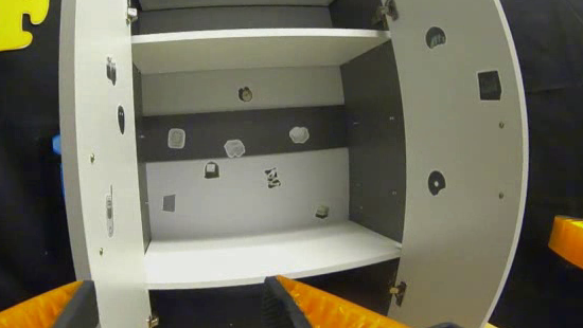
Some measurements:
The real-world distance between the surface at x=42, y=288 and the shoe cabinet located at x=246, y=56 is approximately 80.2cm.
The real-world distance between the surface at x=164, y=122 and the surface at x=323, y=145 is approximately 38.8cm.
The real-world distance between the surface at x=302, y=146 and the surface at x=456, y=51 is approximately 47.4cm.
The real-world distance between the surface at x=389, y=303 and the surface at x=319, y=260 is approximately 21.4cm.
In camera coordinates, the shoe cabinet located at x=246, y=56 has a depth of 65.2cm.
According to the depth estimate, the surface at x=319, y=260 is 62.8cm from the camera.
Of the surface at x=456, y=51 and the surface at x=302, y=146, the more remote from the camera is the surface at x=302, y=146.
